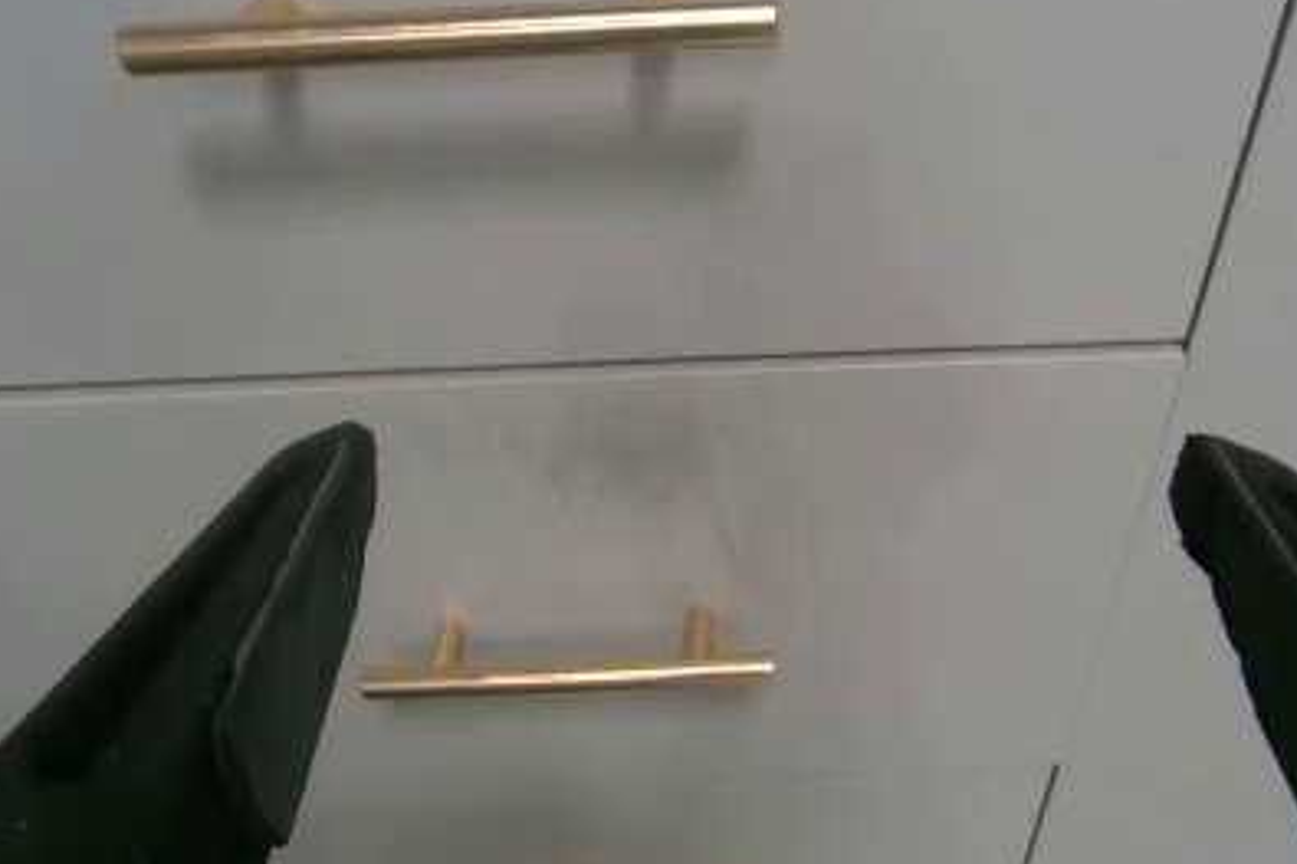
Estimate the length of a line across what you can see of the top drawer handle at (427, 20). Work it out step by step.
Physical size ~ 13.0 cm
Opposite edges: (119, 35), (775, 4)
Size in pixels = sqrt((775 - 119)**2 + (35 - 4)**2) = 657 px
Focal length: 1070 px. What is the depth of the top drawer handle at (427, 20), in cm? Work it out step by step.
Depth = focal length * physical size / size in pixels = 1070 * 13.0 / 657 = 21.2 cm
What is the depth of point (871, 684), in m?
0.41
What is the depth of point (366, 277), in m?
0.28
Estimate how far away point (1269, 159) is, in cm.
26.4
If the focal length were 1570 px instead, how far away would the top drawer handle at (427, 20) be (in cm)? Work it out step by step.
Depth = focal length * physical size / size in pixels = 1570 * 13.0 / 657 = 31.1 cm
